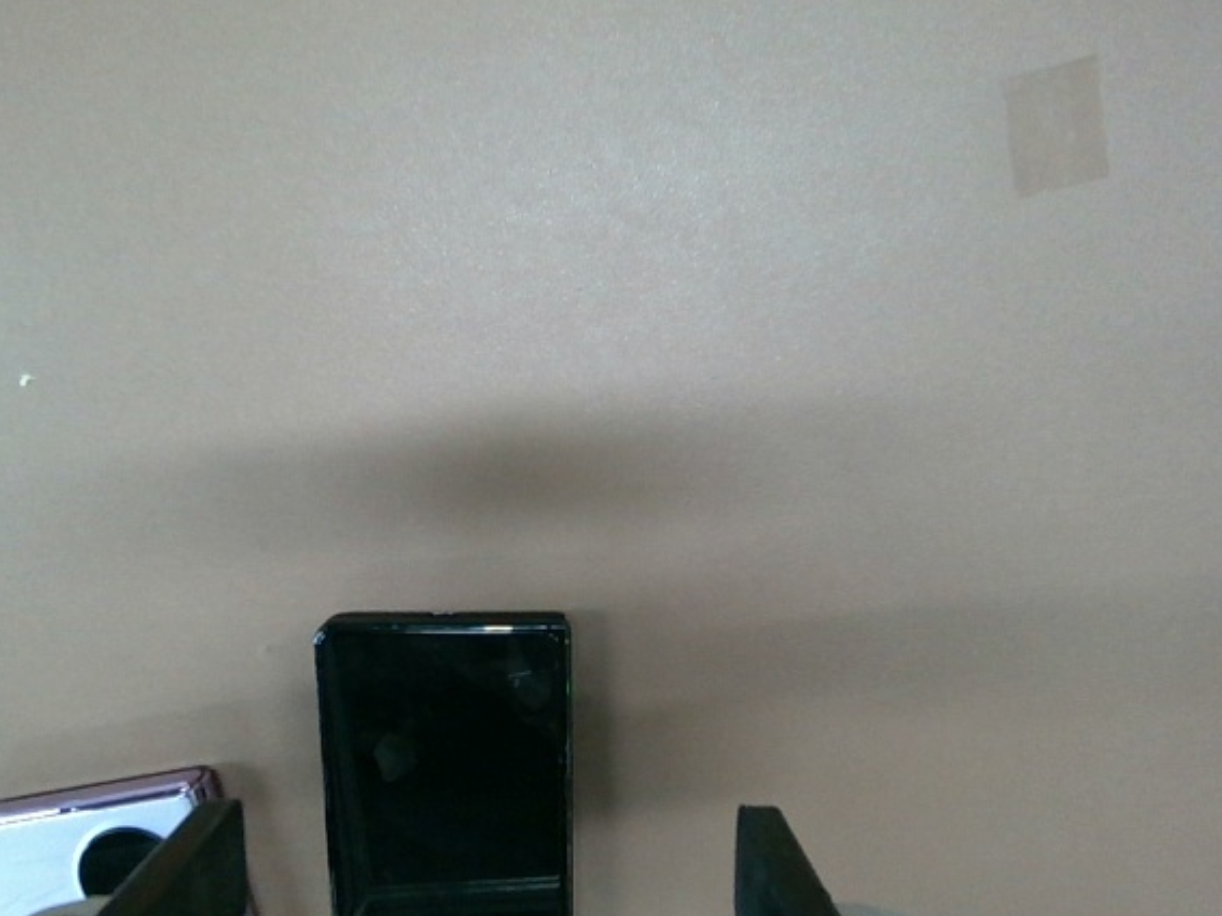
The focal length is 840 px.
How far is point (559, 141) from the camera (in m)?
0.212
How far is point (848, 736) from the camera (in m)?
0.242
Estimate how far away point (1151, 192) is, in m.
0.212
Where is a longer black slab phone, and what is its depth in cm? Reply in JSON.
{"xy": [445, 708], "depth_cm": 23.0}
